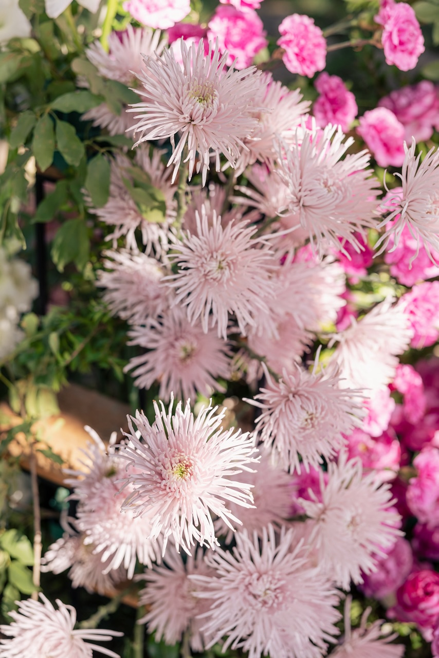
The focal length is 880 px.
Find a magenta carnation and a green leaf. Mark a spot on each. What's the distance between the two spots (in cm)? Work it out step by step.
Magenta carnation: pixel (302, 45), depth ≈ 73.0 cm
Green leaf: pixel (44, 142), depth ≈ 69.9 cm
Offset in the image plane ≈ 22.5 cm
Depth offset = 73.0 - 69.9 = 3.1 cm
Straight-line distance = sqrt(offset in the image plane^2 + depth offset^2) = sqrt(22.5^2 + 3.1^2) = 22.7 cm
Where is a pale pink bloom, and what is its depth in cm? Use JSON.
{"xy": [186, 473], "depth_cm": 57.3}
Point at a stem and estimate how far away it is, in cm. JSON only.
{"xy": [35, 523], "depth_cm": 80.6}
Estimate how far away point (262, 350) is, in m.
0.728
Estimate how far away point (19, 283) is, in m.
0.957
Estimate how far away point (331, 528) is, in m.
0.691
